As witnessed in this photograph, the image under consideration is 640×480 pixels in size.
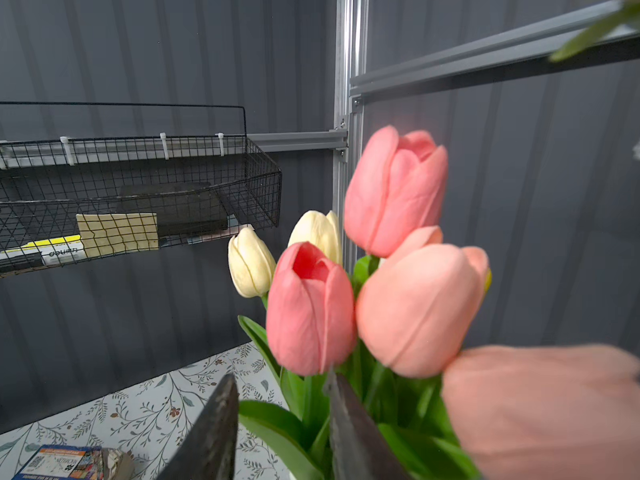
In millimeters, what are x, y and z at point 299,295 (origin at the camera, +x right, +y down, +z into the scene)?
(-7, 17, 87)

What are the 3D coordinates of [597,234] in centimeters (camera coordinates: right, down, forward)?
(28.5, -0.6, 32.1)

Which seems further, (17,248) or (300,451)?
(17,248)

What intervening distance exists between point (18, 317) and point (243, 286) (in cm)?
46.8

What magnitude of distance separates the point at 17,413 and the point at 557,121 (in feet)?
2.800

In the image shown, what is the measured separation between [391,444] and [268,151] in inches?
18.85

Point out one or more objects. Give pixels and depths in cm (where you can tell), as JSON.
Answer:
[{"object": "black wire basket", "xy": [263, 183]}, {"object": "marker", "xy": [38, 253], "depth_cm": 25.4}, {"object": "blue packet", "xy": [60, 460], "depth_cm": 29.5}]

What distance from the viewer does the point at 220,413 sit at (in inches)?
2.81

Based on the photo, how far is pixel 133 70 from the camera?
1.190 feet

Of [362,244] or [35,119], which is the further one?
[35,119]

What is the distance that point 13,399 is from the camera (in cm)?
38.0

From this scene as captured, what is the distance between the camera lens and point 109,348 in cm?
44.0

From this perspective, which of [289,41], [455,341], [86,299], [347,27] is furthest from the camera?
[347,27]

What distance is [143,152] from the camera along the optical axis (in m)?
0.379

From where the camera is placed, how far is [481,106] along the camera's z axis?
38.4 centimetres

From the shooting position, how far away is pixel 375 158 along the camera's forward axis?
99mm

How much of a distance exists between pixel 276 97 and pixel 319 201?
0.213 m

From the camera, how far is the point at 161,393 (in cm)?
42.0
